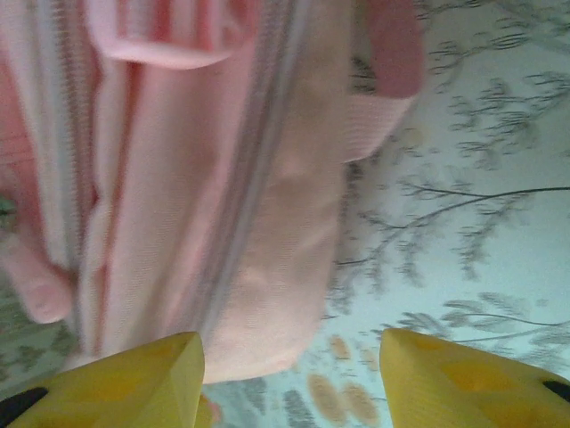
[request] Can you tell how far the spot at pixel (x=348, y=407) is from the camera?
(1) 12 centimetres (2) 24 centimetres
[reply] 2
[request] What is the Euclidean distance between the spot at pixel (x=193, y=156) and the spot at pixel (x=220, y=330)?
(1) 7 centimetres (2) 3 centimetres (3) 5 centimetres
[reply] 1
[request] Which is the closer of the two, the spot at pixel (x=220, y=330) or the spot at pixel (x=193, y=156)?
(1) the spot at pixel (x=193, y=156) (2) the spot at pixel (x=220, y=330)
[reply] 1
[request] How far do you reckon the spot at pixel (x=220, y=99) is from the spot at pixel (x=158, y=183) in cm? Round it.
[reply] 3 centimetres
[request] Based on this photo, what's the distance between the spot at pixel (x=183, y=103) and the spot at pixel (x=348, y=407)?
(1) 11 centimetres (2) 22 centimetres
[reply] 2
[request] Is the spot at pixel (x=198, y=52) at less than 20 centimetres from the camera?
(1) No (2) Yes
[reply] 2
